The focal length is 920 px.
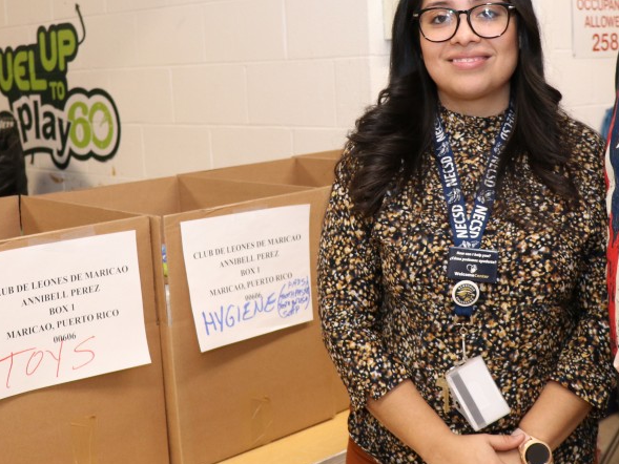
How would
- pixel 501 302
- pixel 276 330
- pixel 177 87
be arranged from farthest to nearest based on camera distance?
pixel 177 87, pixel 276 330, pixel 501 302

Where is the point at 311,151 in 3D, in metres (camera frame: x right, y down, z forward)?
(0.01, -0.25, 2.88)

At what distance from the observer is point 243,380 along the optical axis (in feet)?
5.60

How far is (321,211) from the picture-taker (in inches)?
70.5

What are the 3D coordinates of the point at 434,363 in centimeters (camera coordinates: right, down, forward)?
(18, 19, 135)

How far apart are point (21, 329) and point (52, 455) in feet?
0.71

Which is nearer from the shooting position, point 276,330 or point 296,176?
point 276,330

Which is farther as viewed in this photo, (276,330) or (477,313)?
(276,330)

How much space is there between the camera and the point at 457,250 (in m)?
1.32

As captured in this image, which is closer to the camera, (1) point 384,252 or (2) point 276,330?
(1) point 384,252

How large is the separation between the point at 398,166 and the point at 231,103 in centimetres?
182

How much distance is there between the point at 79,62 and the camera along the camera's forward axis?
3806mm

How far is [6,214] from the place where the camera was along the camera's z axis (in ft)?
6.38

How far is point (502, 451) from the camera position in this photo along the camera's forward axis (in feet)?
4.35

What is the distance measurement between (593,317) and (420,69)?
1.55 ft

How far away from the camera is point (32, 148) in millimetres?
4257

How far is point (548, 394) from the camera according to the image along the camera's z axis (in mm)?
1349

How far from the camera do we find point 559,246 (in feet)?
4.33

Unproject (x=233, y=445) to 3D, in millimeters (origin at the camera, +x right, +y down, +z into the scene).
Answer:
(-136, 388, 1715)

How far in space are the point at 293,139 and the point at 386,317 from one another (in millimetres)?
1566

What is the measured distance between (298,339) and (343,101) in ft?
3.80

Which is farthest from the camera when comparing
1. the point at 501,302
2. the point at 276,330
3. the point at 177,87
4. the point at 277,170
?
the point at 177,87

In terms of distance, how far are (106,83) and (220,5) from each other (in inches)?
32.0
